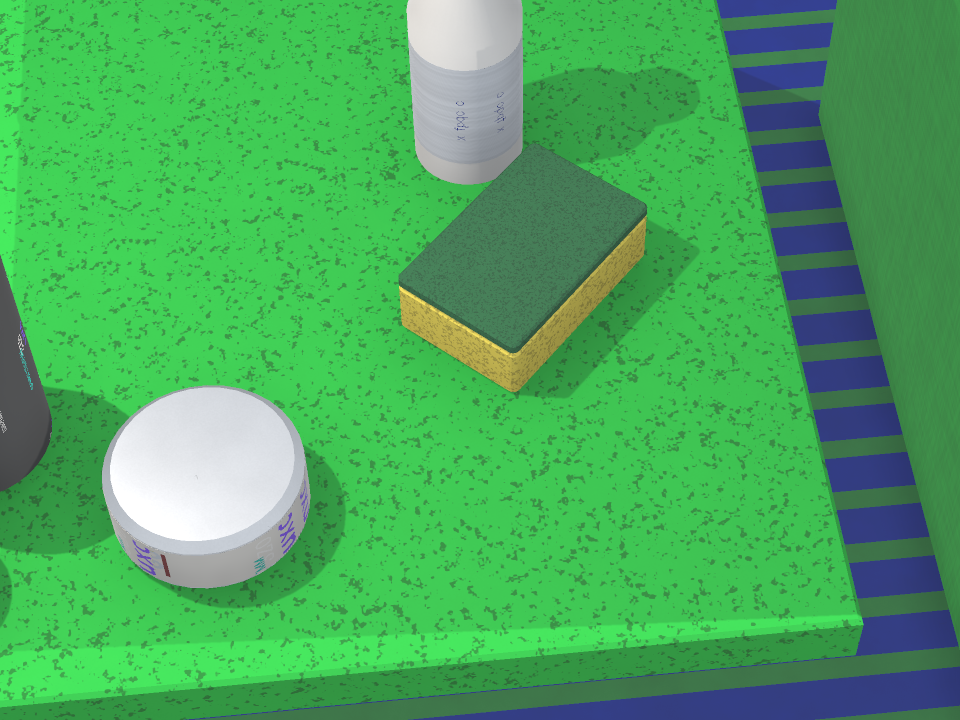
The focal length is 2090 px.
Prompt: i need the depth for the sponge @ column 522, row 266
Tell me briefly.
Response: That's 92.9 cm.

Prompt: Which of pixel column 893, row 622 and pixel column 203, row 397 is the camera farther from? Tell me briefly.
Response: Pixel column 893, row 622 is further away.

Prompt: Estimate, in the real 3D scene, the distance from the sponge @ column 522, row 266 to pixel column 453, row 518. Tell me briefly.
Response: ~11.9 cm

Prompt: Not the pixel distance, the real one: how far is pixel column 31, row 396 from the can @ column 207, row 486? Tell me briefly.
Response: Estimated: 8.7 cm.

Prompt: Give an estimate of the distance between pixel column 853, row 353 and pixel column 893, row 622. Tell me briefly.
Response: 26.6 cm

